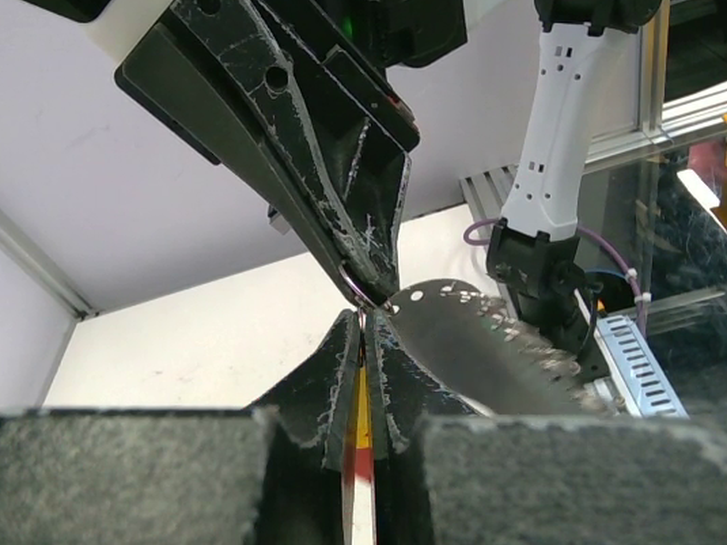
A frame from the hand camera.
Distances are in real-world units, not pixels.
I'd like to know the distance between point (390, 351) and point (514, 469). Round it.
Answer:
Approximately 0.08 meters.
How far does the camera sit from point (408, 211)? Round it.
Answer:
Approximately 0.90 meters.
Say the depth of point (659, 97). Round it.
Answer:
Approximately 0.76 meters.
